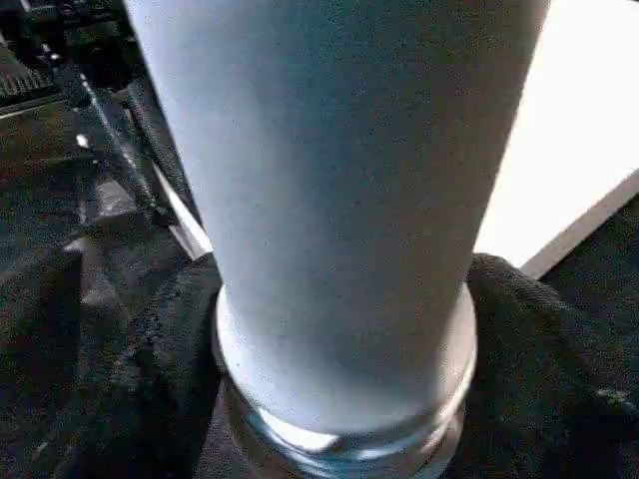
Tell me the distance from the viewpoint to the surface at x=297, y=148. (Unit: meters)
0.040 m
Where along the depth axis is the tube at pixel x=339, y=201, counting from the camera? (Unit: meters)
0.043 m
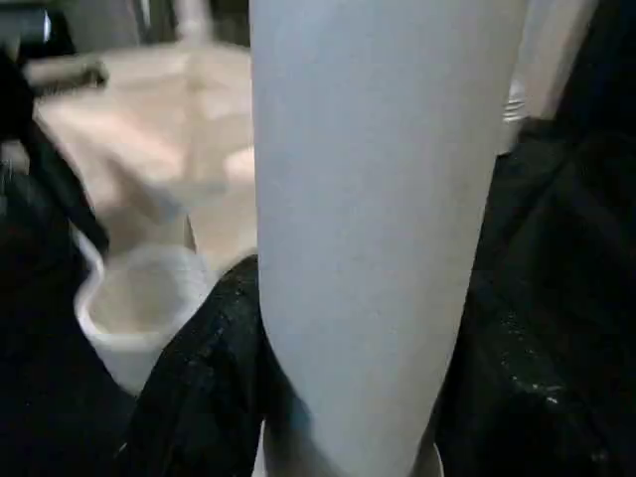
Tell me the distance from the viewpoint to the leg at pixel x=378, y=230. (Unit: meters)
0.051 m
Where along the depth axis is the surface at x=425, y=271, counting from the camera? (Unit: meters)
0.055 m
